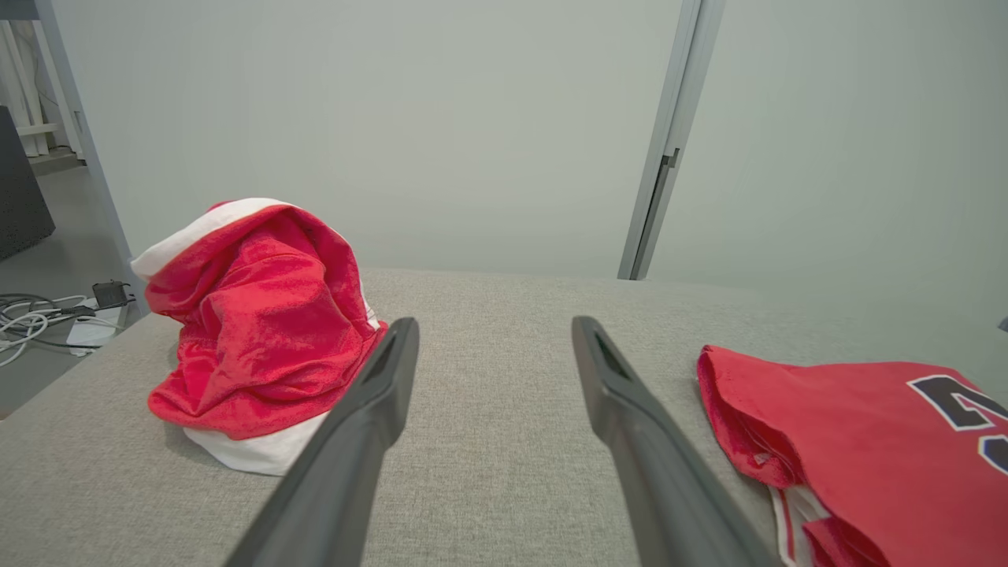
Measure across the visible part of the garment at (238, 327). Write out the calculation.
Real size ≈ 14.3 cm
Edges: (171, 422), (316, 217)
Apparent size = √((316 − 171)² + (422 − 217)²) = 251 px
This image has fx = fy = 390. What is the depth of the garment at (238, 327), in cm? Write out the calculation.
Depth = focal length × real size ÷ apparent size = 390 × 14.3 ÷ 251 = 22.2 cm
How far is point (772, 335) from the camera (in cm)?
38.2
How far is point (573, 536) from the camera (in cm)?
19.6
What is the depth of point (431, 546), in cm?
18.8
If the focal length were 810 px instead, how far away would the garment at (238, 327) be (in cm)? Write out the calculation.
Depth = focal length × real size ÷ apparent size = 810 × 14.3 ÷ 251 = 46.1 cm
